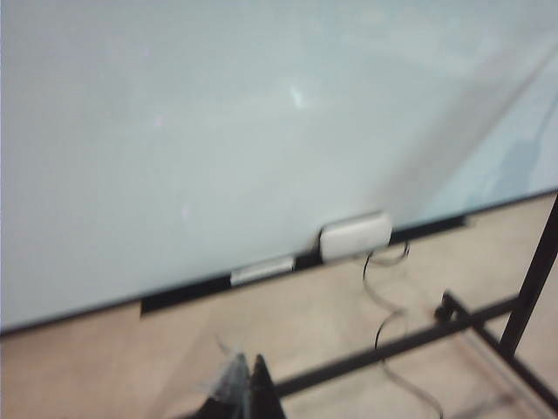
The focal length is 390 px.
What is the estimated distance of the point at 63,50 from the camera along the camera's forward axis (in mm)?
411

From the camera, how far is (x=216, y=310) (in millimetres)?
1489

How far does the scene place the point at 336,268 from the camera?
5.427 feet

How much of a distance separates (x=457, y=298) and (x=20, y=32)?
136.2cm

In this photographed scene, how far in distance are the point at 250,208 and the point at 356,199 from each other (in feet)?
0.59

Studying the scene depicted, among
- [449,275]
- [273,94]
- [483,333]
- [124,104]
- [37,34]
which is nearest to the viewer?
[37,34]

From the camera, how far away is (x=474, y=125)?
0.66 metres

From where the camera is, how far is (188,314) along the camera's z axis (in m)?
1.47

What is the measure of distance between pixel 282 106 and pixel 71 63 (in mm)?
246

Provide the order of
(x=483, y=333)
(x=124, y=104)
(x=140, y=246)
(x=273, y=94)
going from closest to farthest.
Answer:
(x=124, y=104)
(x=273, y=94)
(x=140, y=246)
(x=483, y=333)

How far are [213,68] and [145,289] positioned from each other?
0.34m

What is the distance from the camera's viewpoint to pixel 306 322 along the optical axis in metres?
1.42

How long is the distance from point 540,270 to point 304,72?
0.83 m

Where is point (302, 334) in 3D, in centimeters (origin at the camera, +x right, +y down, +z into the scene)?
(5.7, 43.1, 137.4)

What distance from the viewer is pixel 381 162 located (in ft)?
2.08

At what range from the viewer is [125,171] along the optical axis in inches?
19.58

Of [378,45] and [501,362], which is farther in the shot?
[501,362]

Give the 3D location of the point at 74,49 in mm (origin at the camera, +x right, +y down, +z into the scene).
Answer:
(-221, -168, 414)

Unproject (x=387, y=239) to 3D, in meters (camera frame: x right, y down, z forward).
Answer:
(0.176, 0.051, 0.689)

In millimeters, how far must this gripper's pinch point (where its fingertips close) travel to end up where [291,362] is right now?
1273

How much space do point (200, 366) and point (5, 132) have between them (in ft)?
3.42

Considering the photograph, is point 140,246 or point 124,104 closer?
point 124,104

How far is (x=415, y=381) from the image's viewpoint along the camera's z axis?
120.6 centimetres

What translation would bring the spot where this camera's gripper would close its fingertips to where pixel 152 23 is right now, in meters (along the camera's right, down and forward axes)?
(-0.135, -0.239, 0.332)

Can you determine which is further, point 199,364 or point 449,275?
point 449,275

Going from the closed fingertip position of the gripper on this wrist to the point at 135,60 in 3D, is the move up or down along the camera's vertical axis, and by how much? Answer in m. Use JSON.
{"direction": "up", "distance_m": 0.203}

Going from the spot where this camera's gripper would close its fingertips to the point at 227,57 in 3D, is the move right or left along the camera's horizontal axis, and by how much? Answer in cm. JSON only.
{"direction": "left", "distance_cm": 6.1}
